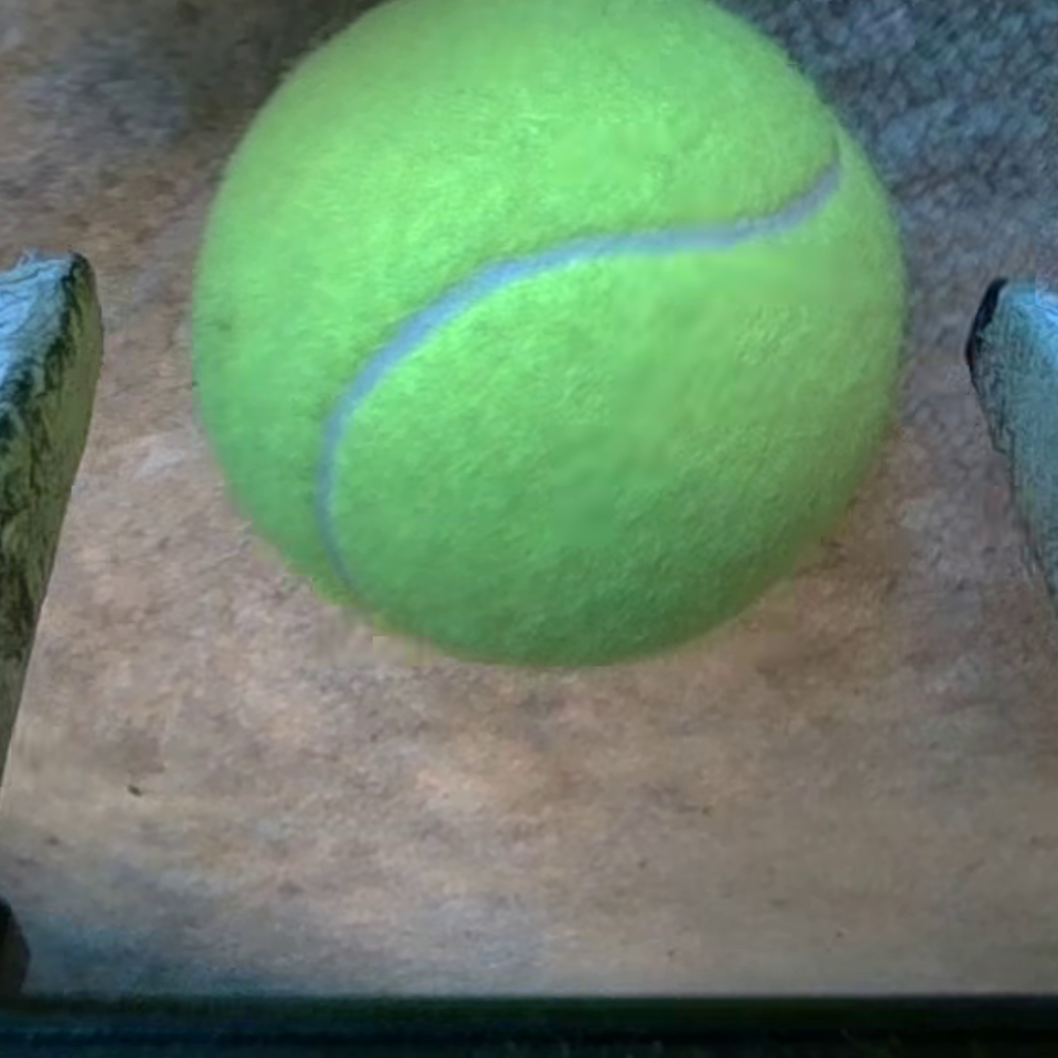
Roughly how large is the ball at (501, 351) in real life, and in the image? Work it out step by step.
Real size ≈ 6.2 cm
Opposite edges: (261, 535), (825, 104)
Size in the image = √((825 − 261)² + (535 − 104)²) = 710 px
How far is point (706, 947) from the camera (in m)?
0.298
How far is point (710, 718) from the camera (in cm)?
22.5
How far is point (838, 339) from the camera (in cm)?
9.9
